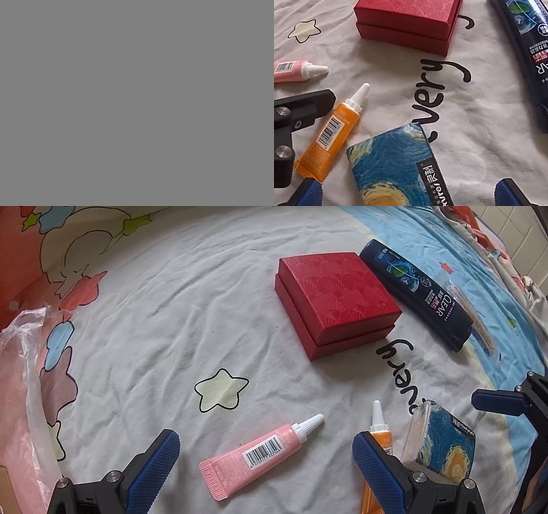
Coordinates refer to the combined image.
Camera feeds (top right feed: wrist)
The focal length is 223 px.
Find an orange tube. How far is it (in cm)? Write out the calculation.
Pixel: (334, 132)
Edges: (324, 123), (348, 138)
Size in the image = sqrt((348 - 324)**2 + (138 - 123)**2) = 28 px
Real size ~ 1.8 cm
Depth = focal length * real size / size in the image = 223 * 1.8 / 28 = 14.3 cm
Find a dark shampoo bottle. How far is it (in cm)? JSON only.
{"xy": [538, 48], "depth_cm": 12.9}
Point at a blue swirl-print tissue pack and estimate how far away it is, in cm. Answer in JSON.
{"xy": [403, 190], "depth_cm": 10.9}
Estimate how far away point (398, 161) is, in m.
0.114
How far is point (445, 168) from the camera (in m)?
0.133
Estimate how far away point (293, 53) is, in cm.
17.0
